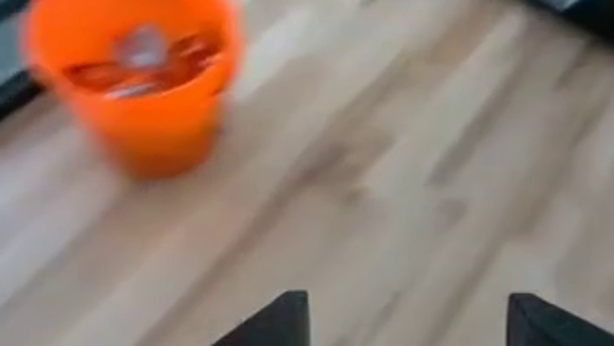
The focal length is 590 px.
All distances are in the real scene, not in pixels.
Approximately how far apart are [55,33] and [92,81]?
1.60 inches

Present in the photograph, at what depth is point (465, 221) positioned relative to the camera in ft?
1.62

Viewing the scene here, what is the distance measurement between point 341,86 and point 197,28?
148mm

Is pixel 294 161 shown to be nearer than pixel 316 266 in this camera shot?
No

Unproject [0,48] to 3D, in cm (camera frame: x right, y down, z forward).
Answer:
(-84.5, -34.3, 173.6)

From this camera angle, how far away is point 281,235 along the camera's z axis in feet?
1.57

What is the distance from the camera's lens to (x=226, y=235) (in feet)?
1.56

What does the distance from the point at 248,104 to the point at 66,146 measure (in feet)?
0.52

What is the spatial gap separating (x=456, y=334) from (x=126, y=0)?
370 mm

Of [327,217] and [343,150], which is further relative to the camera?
[343,150]

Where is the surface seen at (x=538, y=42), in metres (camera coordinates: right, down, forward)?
(0.249, -0.140, 0.625)

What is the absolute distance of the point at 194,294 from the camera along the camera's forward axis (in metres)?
0.45

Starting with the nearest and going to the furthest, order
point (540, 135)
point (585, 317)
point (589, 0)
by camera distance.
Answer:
point (585, 317)
point (540, 135)
point (589, 0)

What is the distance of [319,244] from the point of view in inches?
18.70

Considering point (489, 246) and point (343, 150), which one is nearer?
point (489, 246)

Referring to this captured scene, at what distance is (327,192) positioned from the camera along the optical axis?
50.4cm

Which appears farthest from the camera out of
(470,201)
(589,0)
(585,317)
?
(589,0)

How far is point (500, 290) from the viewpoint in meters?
0.46

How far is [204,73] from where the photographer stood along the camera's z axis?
0.42m

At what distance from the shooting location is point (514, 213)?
1.644ft

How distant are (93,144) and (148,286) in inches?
5.66

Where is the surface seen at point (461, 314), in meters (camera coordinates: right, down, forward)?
(0.121, 0.110, 0.446)

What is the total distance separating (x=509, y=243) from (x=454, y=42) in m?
0.24
